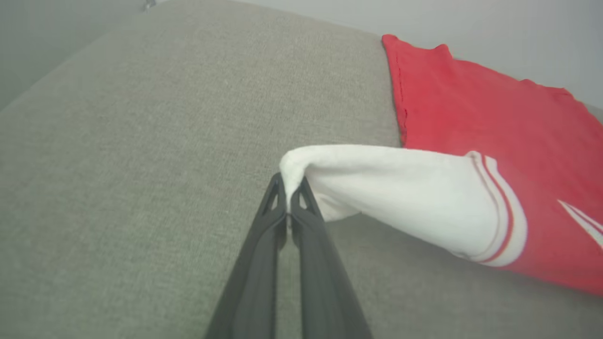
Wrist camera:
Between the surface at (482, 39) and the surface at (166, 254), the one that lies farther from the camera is the surface at (482, 39).
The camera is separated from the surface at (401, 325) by 6 inches.
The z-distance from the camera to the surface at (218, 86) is 9 inches.
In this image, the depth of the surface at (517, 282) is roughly 7 inches.
